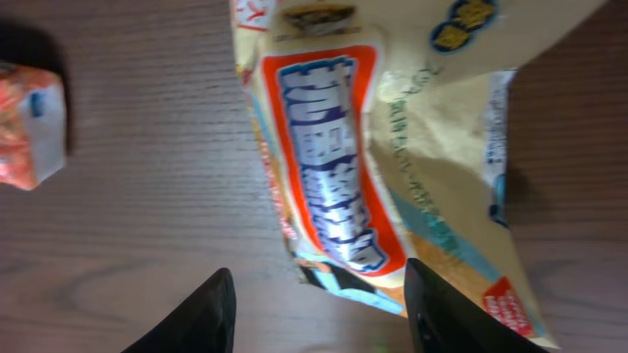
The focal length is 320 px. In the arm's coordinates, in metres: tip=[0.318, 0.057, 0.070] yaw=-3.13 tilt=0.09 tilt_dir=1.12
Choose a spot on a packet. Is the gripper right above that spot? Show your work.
Packet: at (31, 87)
Where the gripper would land: (313, 235)
Error right in the image ≈ -0.123 m
Error up in the image ≈ 0.042 m
Image right, in the arm's axes = (cos(yaw), sin(yaw)) = (cos(-3.13), sin(-3.13)) = (-1.000, -0.012)
Image up, in the arm's axes = (-sin(yaw), cos(yaw)) = (0.012, -1.000)
Move = error right × image right + error up × image up = -0.123 × (-1.000, -0.012) + 0.042 × (0.012, -1.000) = (0.124, -0.041) m
Target = tip + move = (0.318, 0.057) + (0.124, -0.041) = (0.442, 0.016) m
Length of the move = √(0.124² + (-0.041)²) = 0.131 m
Lined up (within 0.02 m)? 0.131 ≥ 0.02, so no
